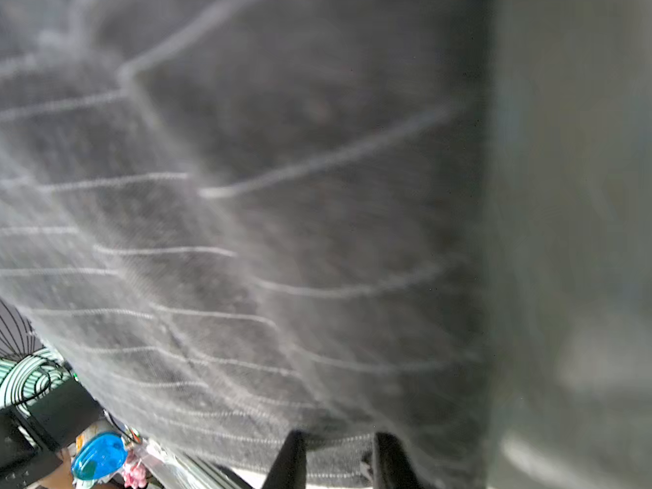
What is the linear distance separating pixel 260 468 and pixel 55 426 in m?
0.396

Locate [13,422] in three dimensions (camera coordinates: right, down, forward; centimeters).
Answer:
(-34.7, 18.7, 37.0)

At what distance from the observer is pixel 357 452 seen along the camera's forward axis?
92mm

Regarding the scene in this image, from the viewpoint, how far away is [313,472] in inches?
4.07

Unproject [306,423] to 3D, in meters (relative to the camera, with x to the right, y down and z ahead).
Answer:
(-0.006, 0.050, 0.096)

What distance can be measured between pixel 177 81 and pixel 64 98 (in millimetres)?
26

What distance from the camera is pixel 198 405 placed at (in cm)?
12.0

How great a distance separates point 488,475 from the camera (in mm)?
84

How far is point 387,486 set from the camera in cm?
7.0

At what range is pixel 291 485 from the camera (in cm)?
7.0

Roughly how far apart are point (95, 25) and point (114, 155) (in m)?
0.018

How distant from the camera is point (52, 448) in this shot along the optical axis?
1.220 feet

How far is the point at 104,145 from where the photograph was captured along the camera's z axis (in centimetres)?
5.7

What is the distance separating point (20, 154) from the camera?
0.222ft

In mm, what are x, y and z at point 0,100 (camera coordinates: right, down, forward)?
(-59, -24, 62)
